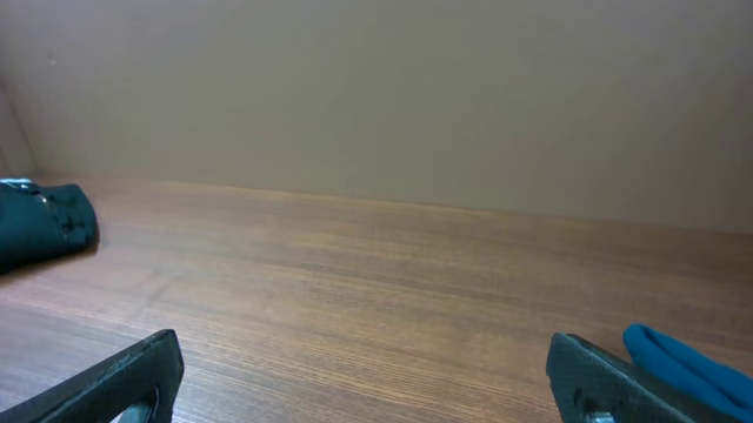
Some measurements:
To center on the fabric at x=710, y=381, the arm must translate right.
Only counting the approach direction, the fabric at x=710, y=381 is forward of the fingertip plane by fourteen centimetres.
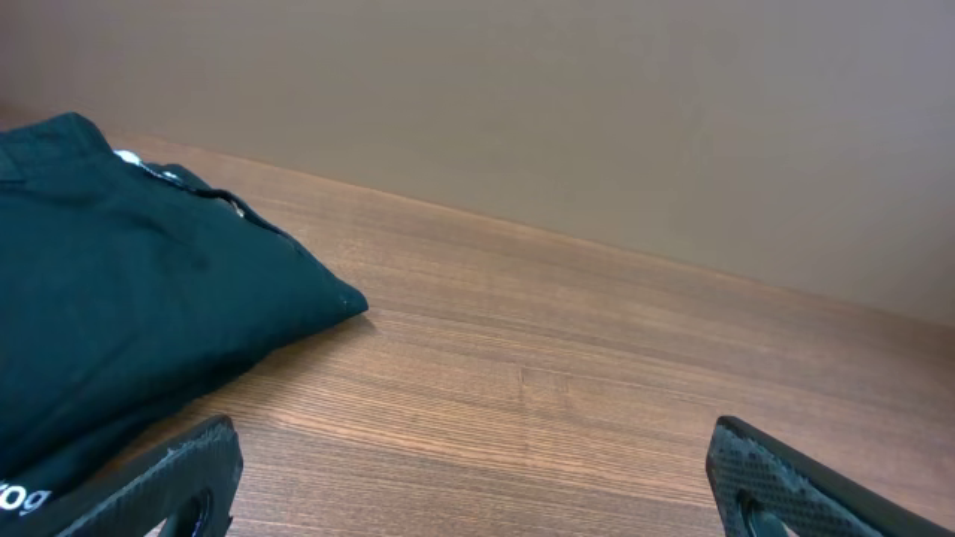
To center on the black garment at x=160, y=288, the arm must translate left.
Only counting the approach direction, the black garment at x=160, y=288 is forward of the fingertip plane by seventeen centimetres.
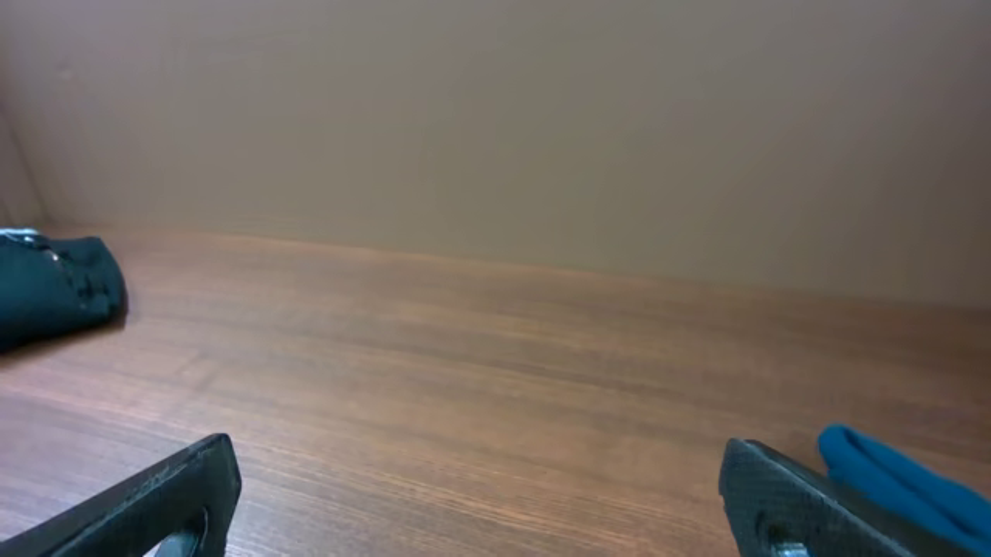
To center on the fabric at x=917, y=494, the arm must translate right.
Only counting the approach direction, the fabric at x=917, y=494 is forward of the fingertip plane by fourteen centimetres.
